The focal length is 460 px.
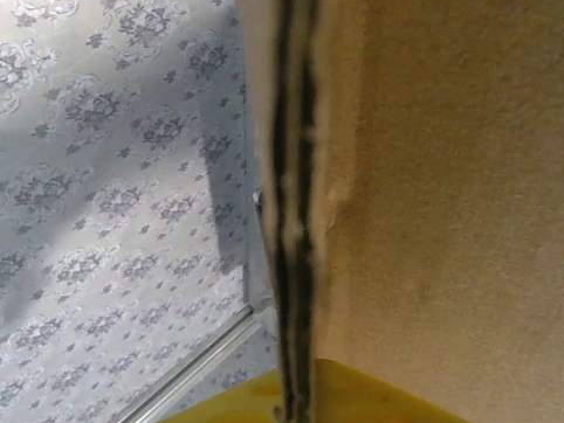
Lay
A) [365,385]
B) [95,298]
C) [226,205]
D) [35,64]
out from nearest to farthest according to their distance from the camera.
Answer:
1. [365,385]
2. [35,64]
3. [95,298]
4. [226,205]

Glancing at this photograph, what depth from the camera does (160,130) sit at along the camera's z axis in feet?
1.56

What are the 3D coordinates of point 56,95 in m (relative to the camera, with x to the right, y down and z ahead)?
(-0.181, -0.094, 0.374)

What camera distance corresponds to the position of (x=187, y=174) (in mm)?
546

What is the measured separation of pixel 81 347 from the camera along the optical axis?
57.5 centimetres

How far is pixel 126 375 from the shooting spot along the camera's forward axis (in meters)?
0.69

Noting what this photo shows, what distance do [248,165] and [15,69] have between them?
309 mm

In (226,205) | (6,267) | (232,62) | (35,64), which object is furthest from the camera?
(226,205)

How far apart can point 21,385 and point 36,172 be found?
0.28 m

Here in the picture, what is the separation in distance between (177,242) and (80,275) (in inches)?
5.19

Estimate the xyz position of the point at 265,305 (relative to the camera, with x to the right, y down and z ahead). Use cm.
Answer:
(-2.8, 16.3, 79.1)

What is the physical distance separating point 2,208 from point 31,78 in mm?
116

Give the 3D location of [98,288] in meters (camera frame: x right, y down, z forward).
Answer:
(-0.213, 0.089, 0.539)

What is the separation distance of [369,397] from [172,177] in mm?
481

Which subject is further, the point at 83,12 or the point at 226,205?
the point at 226,205

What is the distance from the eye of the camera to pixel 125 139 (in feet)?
1.48

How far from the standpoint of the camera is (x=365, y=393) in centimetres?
7.6

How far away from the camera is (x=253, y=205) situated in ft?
2.16

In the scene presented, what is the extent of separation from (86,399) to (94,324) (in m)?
0.15

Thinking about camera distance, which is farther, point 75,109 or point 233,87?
point 233,87

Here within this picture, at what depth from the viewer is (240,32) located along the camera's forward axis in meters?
0.48

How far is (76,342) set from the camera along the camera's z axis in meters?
0.56

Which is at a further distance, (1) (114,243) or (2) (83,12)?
(1) (114,243)
